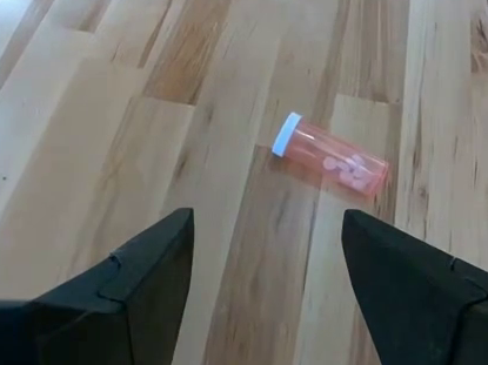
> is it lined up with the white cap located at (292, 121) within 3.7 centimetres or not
yes
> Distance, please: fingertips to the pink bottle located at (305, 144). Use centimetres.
Around 11.8 centimetres, I'd say.
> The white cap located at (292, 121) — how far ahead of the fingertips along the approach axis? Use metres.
0.112 metres from the fingertips.
